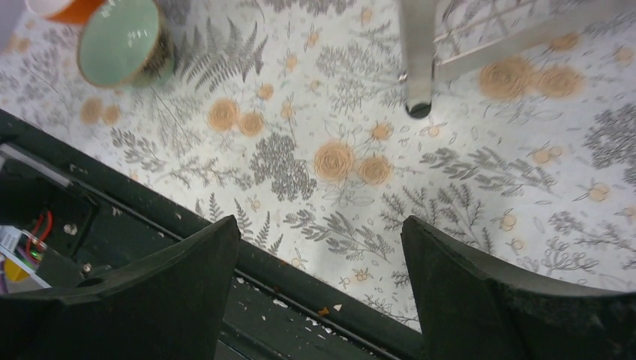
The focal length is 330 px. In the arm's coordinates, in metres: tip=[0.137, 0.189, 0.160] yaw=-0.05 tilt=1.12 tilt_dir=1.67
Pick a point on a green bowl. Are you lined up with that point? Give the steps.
Green bowl: pixel (124, 46)
Going straight down, the gripper lands at: (373, 239)
Error right in the picture ≈ -0.276 m
Error up in the picture ≈ 0.227 m
Picture right, in the arm's axes = (cos(yaw), sin(yaw)) = (cos(-0.05), sin(-0.05)) = (0.999, -0.050)
Picture up, in the arm's axes = (-sin(yaw), cos(yaw)) = (0.050, 0.999)
Move = error right * picture right + error up * picture up = -0.276 * (0.999, -0.050) + 0.227 * (0.050, 0.999) = (-0.264, 0.241) m
Target = tip + move = (0.137, 0.189) + (-0.264, 0.241) = (-0.127, 0.430) m
Length of the move = sqrt((-0.264)^2 + 0.241^2) = 0.357 m
Lined up (within 0.02 m)? 0.357 >= 0.02, so no
